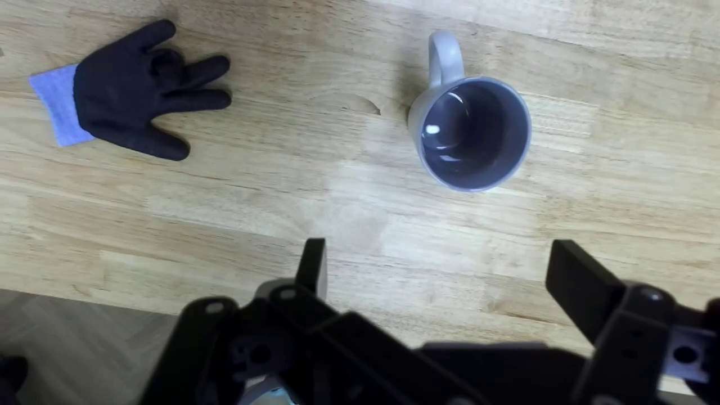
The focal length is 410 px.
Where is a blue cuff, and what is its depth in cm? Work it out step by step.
Position in the image: (63, 105)
Edge pixels: (52, 70), (70, 144)
Apparent size = √((70 − 52)² + (144 − 70)²) = 76 px
Real size ≈ 7.3 cm
Depth = focal length × real size / apparent size = 410 × 7.3 / 76 = 39.4 cm
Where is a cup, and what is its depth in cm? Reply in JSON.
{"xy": [475, 135], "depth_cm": 40.4}
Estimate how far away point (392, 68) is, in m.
0.41
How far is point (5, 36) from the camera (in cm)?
39.8
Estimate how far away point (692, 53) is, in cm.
40.8
